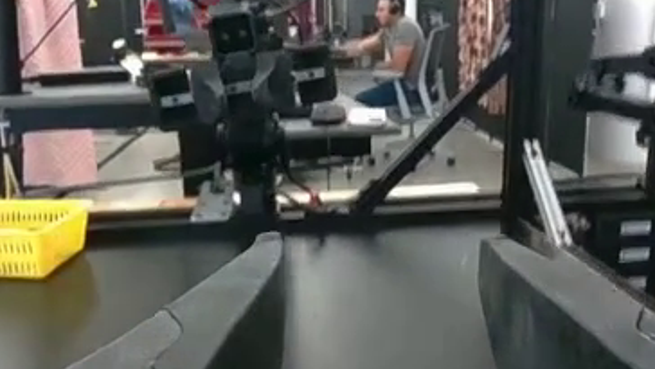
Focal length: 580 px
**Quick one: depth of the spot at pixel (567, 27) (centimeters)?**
390.3

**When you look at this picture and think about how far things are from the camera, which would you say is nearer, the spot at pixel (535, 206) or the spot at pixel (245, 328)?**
spot at pixel (245, 328)

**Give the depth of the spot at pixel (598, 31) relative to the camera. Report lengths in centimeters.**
404.7

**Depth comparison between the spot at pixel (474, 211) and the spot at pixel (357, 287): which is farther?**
spot at pixel (474, 211)

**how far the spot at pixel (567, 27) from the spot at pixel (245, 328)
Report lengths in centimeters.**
430.6

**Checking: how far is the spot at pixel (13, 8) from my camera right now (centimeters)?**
104.7

